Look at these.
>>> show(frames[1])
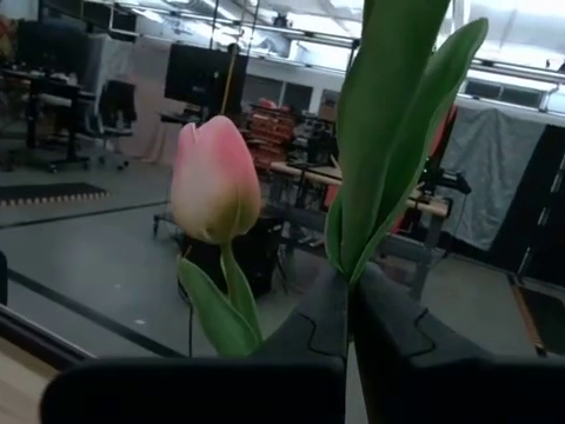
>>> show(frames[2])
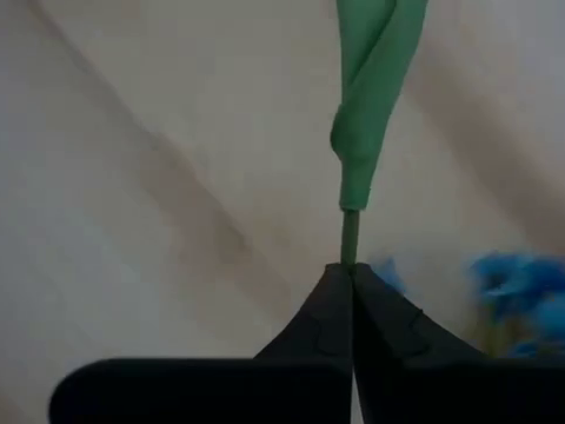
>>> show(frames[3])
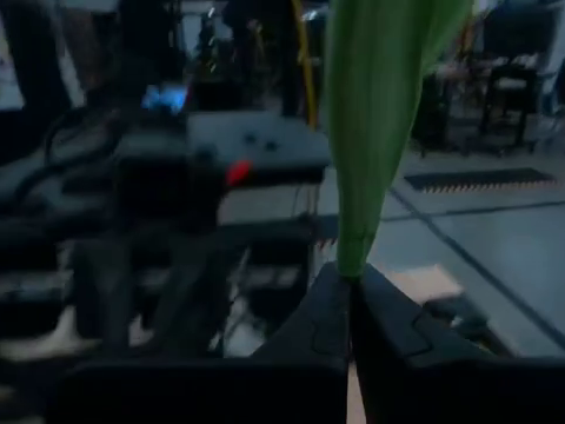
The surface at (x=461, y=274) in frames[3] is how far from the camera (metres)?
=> About 2.08m.
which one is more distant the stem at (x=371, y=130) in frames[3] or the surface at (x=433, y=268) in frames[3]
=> The surface at (x=433, y=268) in frames[3].
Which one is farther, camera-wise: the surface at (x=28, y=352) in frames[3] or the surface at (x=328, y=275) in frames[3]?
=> The surface at (x=28, y=352) in frames[3].
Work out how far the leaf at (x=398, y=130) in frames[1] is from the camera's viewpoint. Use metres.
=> About 0.09m.
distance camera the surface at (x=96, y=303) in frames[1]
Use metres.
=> About 2.11m.
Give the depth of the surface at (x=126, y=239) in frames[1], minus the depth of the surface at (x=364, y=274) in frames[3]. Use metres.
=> 2.87m.
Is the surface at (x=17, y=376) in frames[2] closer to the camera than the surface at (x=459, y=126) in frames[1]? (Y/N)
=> Y.
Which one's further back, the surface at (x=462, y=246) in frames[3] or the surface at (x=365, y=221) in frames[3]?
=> The surface at (x=462, y=246) in frames[3].
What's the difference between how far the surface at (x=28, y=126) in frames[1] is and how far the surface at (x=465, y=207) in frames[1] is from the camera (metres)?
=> About 0.65m.
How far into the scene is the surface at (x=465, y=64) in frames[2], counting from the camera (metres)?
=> About 0.20m.
